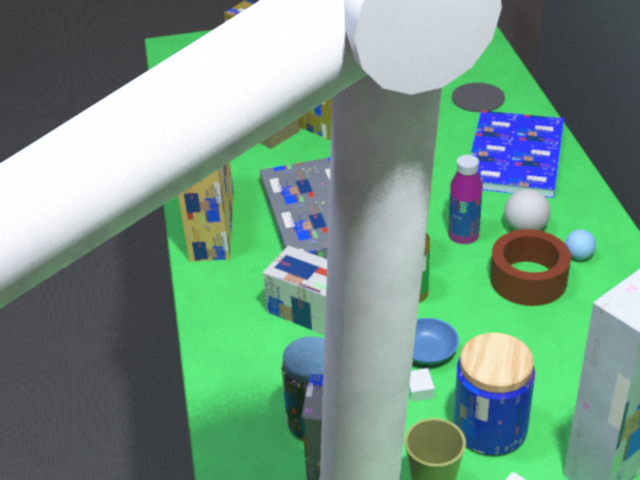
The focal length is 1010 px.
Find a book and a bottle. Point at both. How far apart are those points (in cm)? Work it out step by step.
Book: pixel (518, 151), depth: about 162.3 cm
Bottle: pixel (465, 202), depth: about 142.8 cm
Gap in the image plane: about 14.4 cm
Depth gap = 162.3 - 142.8 = 19.5 cm
Total distance = sqrt(gap in the image plane^2 + depth gap^2) = sqrt(14.4^2 + 19.5^2) = 24.2 cm
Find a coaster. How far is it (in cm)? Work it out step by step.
Location: (478, 97)
Edges: (452, 94), (504, 100)
Span in the image = sqrt((504 - 452)^2 + (100 - 94)^2) = 52 px
Physical span: about 9.1 cm
Depth = focal length * physical span / span in the image = 1010 * 9.1 / 52 = 176.8 cm
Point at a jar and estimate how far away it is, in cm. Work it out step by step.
Location: (494, 393)
Edges: (491, 453), (497, 333)
Span in the image = sqrt((497 - 491)^2 + (453 - 333)^2) = 120 px
Physical span: about 14.1 cm
Depth = focal length * physical span / span in the image = 1010 * 14.1 / 120 = 118.7 cm
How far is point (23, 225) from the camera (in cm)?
57.6
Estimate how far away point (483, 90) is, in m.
1.793
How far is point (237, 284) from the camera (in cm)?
143.4
